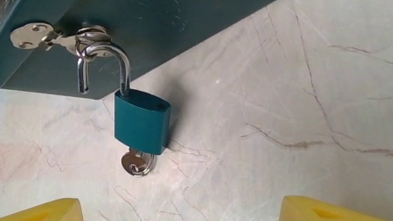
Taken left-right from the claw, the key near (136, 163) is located 2.0 cm left.
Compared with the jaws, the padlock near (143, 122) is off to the left.
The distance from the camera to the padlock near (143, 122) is 14.5 cm.
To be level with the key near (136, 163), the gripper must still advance 6.4 cm.
